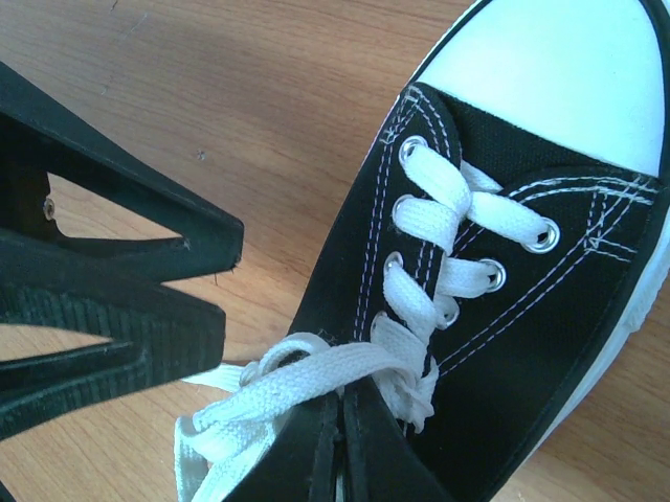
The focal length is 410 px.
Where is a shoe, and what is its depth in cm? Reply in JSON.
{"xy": [494, 260], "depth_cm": 10.8}
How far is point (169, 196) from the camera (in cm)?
10.1
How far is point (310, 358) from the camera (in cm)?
8.0
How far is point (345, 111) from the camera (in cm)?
17.2
